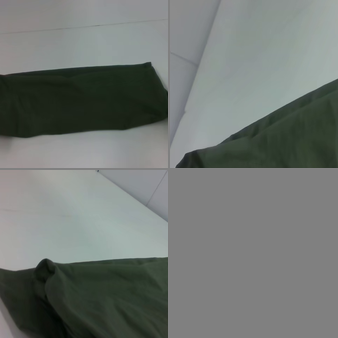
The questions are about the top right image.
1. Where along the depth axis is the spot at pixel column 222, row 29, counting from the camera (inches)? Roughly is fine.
approximately 43 inches
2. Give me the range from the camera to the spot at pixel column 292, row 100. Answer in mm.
approximately 467 millimetres
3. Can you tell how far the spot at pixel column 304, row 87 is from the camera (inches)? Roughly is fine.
approximately 18 inches
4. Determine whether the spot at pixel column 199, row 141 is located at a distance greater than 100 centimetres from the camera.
no
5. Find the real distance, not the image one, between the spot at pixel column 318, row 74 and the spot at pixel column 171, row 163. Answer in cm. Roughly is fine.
approximately 62 centimetres
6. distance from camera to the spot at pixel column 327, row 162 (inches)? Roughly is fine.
approximately 13 inches
